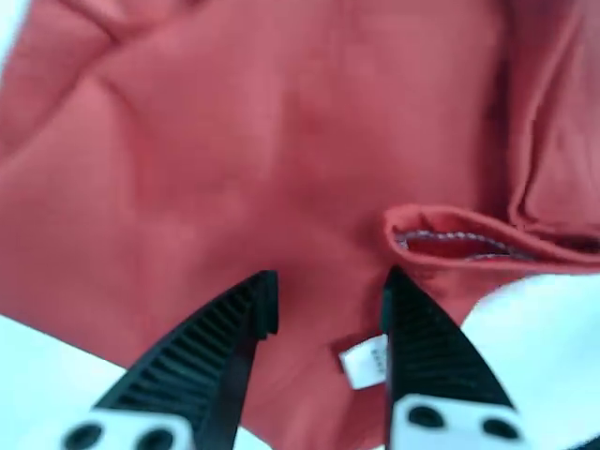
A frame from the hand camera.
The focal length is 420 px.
What is the Euclidean distance between the point at (65,55) and the point at (432,170) in cm? Roughly is fine. Tell me briefly. The distance separating the point at (65,55) and the point at (432,170) is roughly 11 centimeters.
depth from camera for the point at (24,367)
(Unit: cm) Roughly is fine. Tell me briefly. The z-distance from the camera to the point at (24,367) is 18 centimeters.
In this picture, how far from the camera is the point at (65,55) in cm? Roughly is fine. Tell me briefly. The distance from the camera to the point at (65,55) is 12 centimeters.
I need to know if the point at (432,170) is closer than 20 centimeters to the camera. Write 1 for yes and 0 for no. 1
Could you work out the distance between the point at (458,14) and the point at (24,367) in cm? Roughly is fine. Tell me briefly. The distance of the point at (458,14) from the point at (24,367) is about 21 centimeters.
